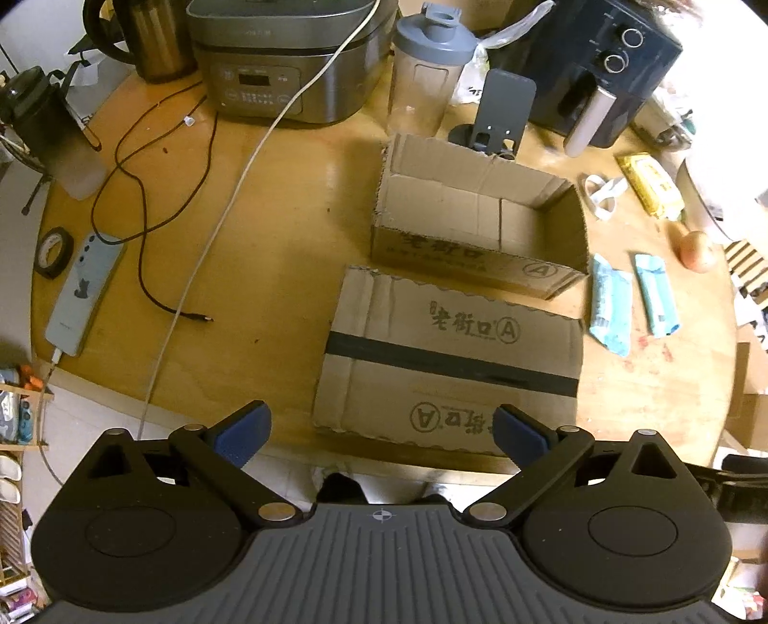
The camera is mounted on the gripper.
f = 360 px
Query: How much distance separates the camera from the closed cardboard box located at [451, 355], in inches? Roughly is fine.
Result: 10 in, roughly.
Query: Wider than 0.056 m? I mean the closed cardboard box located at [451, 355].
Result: yes
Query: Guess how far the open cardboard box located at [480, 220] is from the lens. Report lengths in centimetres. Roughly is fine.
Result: Close to 39 cm.
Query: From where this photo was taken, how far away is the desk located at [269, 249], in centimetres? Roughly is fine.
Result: Looks like 36 cm.
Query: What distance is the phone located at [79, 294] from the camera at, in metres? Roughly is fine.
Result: Approximately 0.31 m.
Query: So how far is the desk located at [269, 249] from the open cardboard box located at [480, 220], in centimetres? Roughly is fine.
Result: That's roughly 24 cm.
